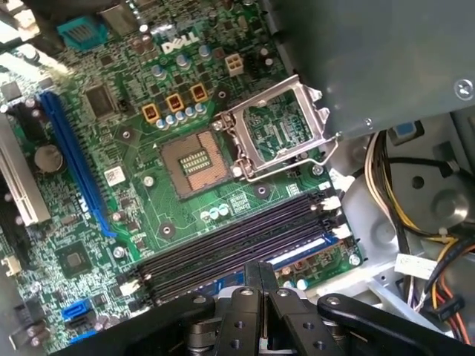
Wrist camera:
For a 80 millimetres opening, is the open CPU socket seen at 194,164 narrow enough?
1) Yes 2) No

1) Yes

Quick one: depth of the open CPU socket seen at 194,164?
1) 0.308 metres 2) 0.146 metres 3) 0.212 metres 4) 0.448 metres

3) 0.212 metres

